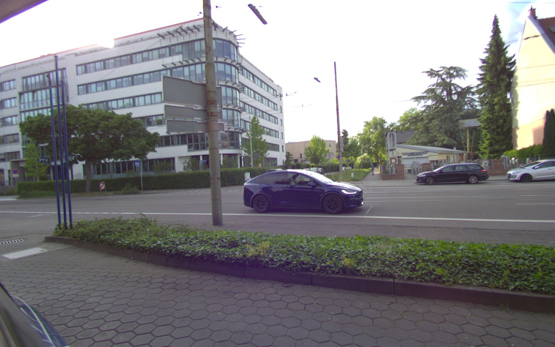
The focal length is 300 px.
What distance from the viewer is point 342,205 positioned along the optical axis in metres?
11.3

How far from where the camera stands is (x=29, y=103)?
2009 inches

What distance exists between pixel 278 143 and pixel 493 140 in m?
41.9

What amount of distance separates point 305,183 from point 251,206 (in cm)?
249

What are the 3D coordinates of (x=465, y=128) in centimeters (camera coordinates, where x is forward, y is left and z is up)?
(5603, -3508, 817)

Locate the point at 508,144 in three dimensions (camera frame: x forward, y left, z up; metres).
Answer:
(38.31, -29.40, 3.54)

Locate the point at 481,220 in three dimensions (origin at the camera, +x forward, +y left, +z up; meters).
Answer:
(8.76, -5.93, -1.32)

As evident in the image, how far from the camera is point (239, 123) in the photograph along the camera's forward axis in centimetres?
4431

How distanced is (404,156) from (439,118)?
3597 cm

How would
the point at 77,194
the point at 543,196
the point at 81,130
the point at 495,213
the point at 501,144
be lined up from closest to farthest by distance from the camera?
the point at 495,213
the point at 543,196
the point at 81,130
the point at 77,194
the point at 501,144

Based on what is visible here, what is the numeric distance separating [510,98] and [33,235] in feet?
154

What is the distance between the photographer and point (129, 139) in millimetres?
31381

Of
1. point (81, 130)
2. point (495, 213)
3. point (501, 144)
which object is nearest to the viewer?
point (495, 213)

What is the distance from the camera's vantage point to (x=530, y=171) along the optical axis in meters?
21.1

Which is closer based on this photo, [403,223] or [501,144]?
[403,223]

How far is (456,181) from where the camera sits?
2250cm

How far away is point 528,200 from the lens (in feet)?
37.6

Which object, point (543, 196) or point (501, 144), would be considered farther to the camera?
point (501, 144)

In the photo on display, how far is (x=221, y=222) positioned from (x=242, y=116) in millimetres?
43825

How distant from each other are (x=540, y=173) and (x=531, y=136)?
15313 mm

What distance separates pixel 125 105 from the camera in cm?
4517

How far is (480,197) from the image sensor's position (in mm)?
13017

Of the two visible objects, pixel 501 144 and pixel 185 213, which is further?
pixel 501 144
